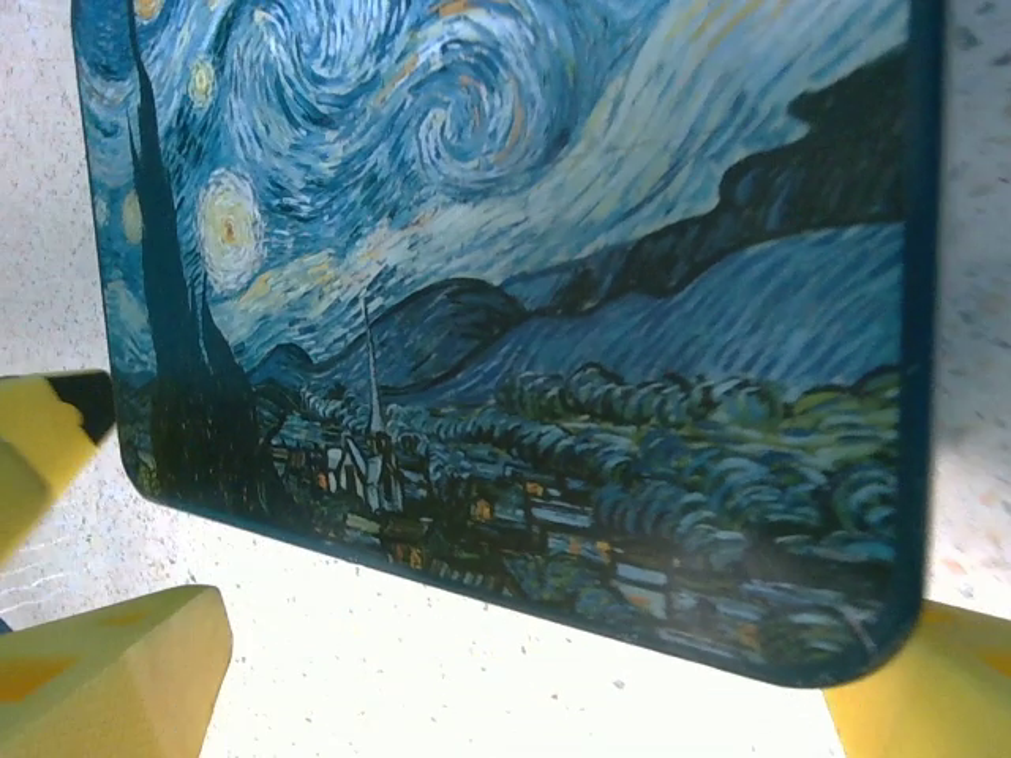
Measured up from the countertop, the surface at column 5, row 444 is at 87 millimeters.
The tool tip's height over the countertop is 70 millimeters.
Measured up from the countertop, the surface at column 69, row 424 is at 74 millimeters.
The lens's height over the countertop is 142 millimeters.
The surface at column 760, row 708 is 0 millimeters above the countertop.
